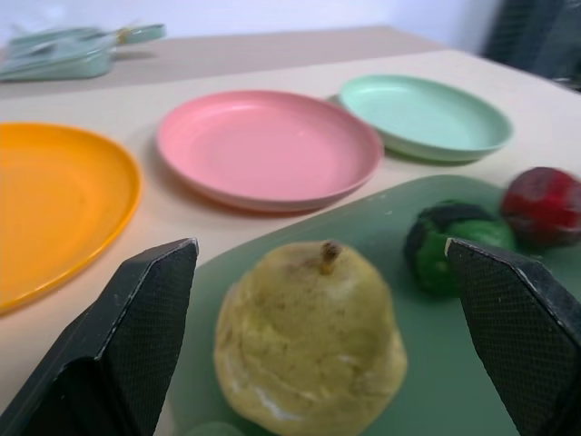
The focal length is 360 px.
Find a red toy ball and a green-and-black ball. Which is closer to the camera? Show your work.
Red toy ball: at (541, 203), depth ≈ 23.4 cm
Green-and-black ball: at (450, 218), depth ≈ 19.6 cm
Comparison: 19.6 < 23.4
Answer: green-and-black ball
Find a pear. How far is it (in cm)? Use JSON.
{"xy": [311, 361], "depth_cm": 11.1}
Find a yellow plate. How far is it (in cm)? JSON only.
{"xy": [71, 183], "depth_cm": 26.9}
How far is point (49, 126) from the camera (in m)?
0.298
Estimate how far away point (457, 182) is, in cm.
32.9
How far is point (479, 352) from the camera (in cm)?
8.5
